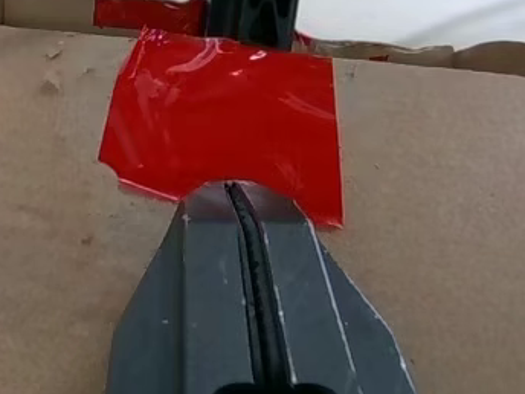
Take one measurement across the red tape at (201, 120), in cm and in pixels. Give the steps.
Actual span ≈ 4.6 cm
Edge pixels: (112, 105), (337, 143)
Apparent span = √((337 − 112)² + (143 − 105)²) = 228 px
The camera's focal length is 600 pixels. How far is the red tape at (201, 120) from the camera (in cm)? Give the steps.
Distance = focal length × actual span / apparent span = 600 × 4.6 / 228 = 12.1 cm
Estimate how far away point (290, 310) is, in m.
0.064
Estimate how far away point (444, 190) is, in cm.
11.2
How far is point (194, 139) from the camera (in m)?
0.117
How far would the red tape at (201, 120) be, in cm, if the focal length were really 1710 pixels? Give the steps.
Distance = focal length × actual span / apparent span = 1710 × 4.6 / 228 = 34.5 cm
